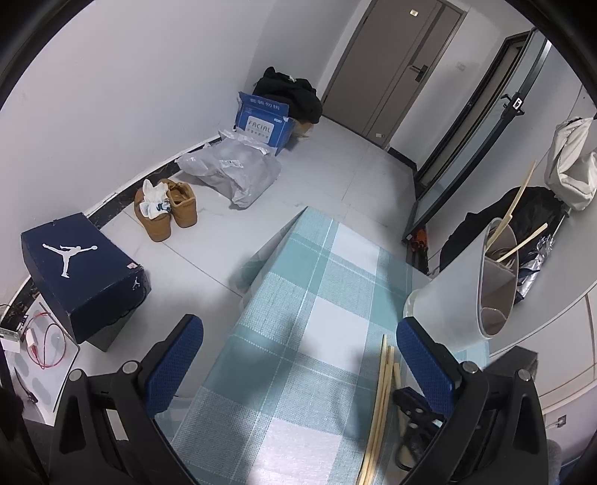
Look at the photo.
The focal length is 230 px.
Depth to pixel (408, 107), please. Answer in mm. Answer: Looks like 1775 millimetres.
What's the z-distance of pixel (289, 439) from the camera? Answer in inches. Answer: Roughly 6.2 inches from the viewpoint.
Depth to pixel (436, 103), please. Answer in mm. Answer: Looks like 1598 millimetres.
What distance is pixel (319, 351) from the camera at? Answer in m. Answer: I'd say 0.222 metres.
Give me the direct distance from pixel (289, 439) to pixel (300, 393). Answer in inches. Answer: They're about 1.9 inches apart.
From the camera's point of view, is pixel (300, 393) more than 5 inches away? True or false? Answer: True.
